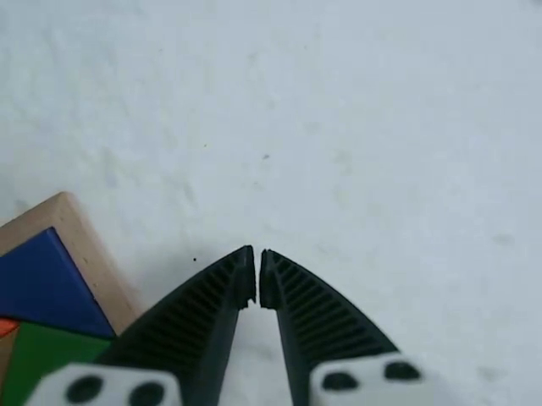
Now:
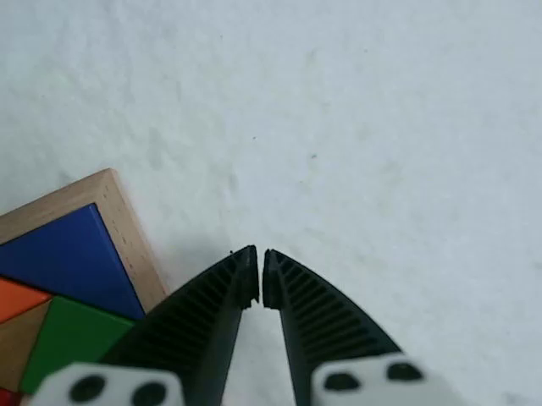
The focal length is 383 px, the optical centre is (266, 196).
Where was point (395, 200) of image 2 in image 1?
[350, 190]
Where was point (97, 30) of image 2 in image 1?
[39, 58]
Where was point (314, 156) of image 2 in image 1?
[265, 157]
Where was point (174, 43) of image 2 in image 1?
[115, 62]
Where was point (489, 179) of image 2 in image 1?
[439, 160]
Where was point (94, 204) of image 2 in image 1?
[52, 228]
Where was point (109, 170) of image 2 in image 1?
[63, 193]
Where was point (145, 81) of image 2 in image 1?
[90, 102]
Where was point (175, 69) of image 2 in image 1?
[120, 87]
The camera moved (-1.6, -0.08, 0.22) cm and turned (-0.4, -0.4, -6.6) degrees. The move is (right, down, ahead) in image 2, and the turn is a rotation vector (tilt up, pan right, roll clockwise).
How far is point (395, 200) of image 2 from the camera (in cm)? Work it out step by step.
In image 1: (350, 190)
Lens distortion: small
With the camera's turn undone = (350, 190) rotated by (0.4, 0.4, 6.6) degrees = (353, 197)
Parallax in x = 353 - 395 = -42 px
Pixels from centre = 353 - 266 = 87 px
Depth = (focal length · move right - pixels from centre · move ahead) / parallax = (383 · (-1.6) - 87 · 0.22) / (-42) = (-612.8 - 19.14) / (-42) = -631.94 / (-42) = 15.0 cm
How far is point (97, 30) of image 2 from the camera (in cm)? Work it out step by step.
In image 1: (39, 58)
Lens distortion: small
With the camera's turn undone = (39, 58) rotated by (0.4, 0.4, 6.6) degrees = (59, 31)
Parallax in x = 59 - 97 = -38 px
Pixels from centre = 59 - 266 = -207 px
Depth = (focal length · move right - pixels from centre · move ahead) / parallax = (383 · (-1.6) - (-207) · 0.22) / (-38) = (-612.8 - (-45.54)) / (-38) = -567.26 / (-38) = 14.9 cm
